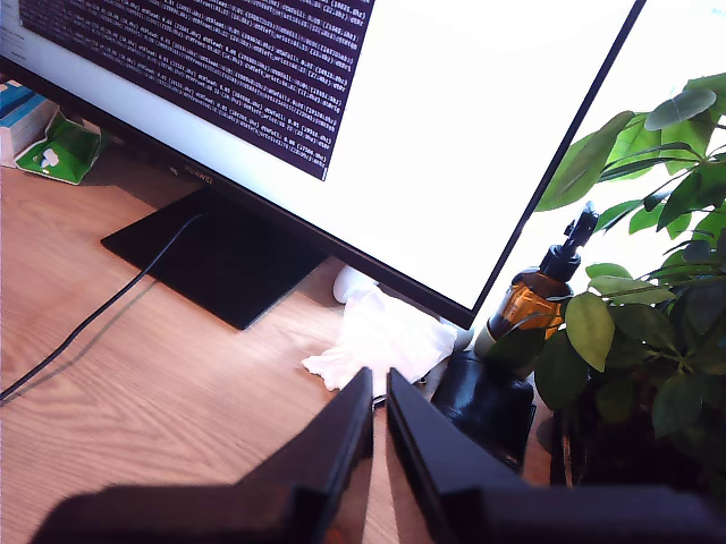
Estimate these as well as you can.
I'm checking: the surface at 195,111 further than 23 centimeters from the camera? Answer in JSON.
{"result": true}
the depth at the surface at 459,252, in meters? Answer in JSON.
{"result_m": 0.392}
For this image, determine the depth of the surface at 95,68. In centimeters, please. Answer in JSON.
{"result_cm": 48.8}
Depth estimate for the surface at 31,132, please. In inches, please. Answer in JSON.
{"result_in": 24.1}
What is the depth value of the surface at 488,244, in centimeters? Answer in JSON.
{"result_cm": 38.1}
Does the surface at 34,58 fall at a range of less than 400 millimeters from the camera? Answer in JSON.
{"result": false}
